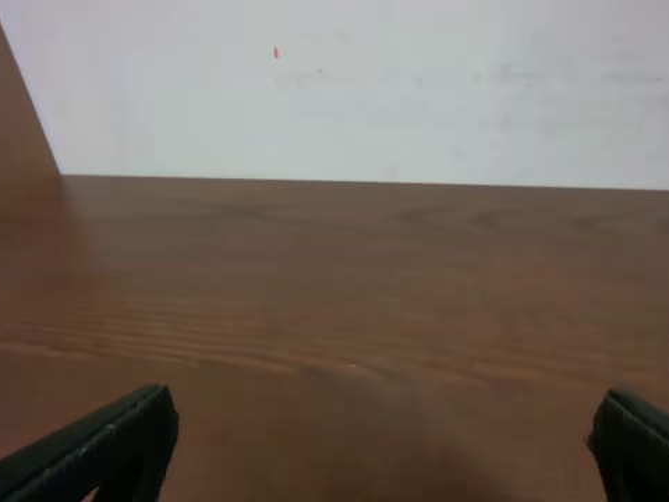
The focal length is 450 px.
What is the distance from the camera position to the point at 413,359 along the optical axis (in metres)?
0.338

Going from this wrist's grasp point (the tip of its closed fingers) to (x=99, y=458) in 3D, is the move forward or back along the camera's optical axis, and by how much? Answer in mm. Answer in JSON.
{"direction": "back", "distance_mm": 18}

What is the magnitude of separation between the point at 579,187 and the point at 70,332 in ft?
1.947

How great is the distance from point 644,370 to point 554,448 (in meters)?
0.107

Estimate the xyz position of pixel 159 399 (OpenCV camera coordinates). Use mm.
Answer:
(-35, 30, 96)

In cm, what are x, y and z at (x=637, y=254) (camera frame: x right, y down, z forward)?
(31.2, 0.4, 43.4)

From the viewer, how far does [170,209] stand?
58.5cm

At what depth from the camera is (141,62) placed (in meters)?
0.589

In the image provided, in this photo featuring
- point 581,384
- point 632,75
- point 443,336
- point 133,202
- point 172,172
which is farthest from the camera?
point 172,172

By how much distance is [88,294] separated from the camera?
0.440 m

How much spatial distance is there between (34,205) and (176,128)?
0.669 feet

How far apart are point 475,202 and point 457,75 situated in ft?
0.508

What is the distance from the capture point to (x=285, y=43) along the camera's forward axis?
1.795 feet

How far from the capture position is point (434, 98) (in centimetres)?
55.0

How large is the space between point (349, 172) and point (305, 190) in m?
0.064

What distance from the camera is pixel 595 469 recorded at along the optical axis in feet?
0.821

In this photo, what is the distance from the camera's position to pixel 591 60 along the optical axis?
49.7 centimetres

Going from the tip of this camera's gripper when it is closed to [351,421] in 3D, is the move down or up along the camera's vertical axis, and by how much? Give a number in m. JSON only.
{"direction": "down", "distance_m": 0.078}

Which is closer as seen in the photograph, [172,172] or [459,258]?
[459,258]

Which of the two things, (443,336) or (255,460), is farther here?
(443,336)

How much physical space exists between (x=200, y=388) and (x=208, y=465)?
64 mm

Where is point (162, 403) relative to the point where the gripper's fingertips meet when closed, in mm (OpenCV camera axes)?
(-44, -2, 3)

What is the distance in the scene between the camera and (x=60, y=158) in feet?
2.244

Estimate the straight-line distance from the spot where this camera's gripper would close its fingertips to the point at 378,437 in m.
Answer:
0.207

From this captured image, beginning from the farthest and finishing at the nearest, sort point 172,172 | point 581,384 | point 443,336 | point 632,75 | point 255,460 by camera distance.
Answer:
point 172,172, point 632,75, point 443,336, point 581,384, point 255,460

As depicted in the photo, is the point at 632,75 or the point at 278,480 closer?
the point at 278,480

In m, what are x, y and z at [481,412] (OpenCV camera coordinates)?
(0.098, 0.107, 0.292)
